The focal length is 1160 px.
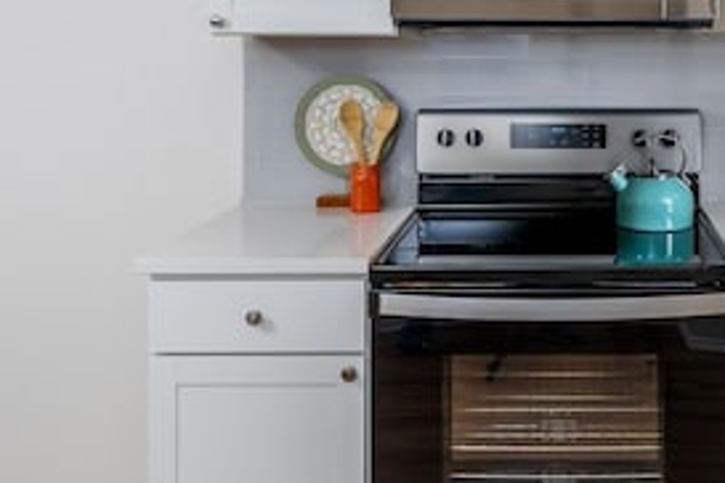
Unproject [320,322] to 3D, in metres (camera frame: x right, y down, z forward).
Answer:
(-0.07, 0.15, 2.20)

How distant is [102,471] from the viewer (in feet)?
10.3

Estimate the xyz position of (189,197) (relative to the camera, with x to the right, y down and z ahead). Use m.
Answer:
(-0.43, -0.11, 3.07)

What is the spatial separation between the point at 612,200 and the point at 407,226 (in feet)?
1.86

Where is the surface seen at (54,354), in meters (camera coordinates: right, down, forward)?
(-0.78, 0.29, 3.14)

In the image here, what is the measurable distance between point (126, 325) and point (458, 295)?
1.29 meters

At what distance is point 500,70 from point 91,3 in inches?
41.4

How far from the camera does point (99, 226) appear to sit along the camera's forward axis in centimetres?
310

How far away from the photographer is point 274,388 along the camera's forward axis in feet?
7.30

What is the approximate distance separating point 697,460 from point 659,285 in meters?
0.33

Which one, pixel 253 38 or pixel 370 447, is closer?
pixel 370 447

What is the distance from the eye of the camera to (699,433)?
2057 millimetres

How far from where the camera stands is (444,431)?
7.00 feet

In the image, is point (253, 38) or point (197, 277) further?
point (253, 38)

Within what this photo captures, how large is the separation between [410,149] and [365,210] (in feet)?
0.76

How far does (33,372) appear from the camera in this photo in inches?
124

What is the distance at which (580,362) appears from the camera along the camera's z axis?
6.86 ft

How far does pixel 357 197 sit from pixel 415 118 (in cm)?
27

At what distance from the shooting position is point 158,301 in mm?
2243

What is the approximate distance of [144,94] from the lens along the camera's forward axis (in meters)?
3.05
